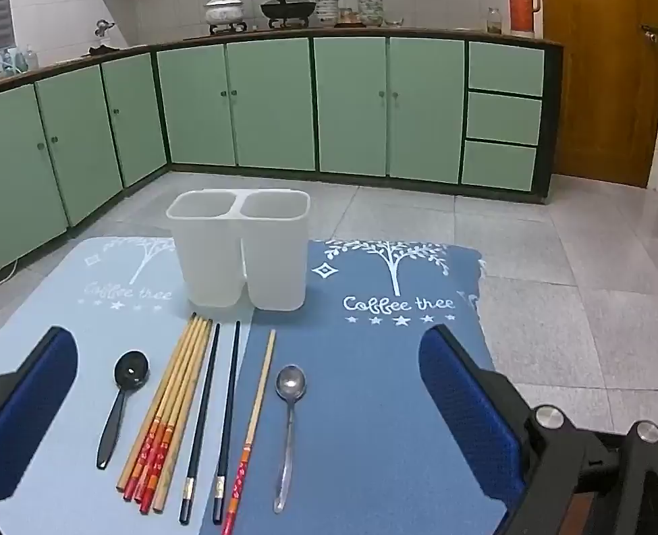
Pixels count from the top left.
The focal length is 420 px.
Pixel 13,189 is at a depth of 4.2 ft.
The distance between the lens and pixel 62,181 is 5.0 ft.
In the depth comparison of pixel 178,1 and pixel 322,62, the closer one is pixel 322,62.
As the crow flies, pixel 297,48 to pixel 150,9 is 4.7 ft.
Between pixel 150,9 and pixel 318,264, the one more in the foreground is pixel 318,264.
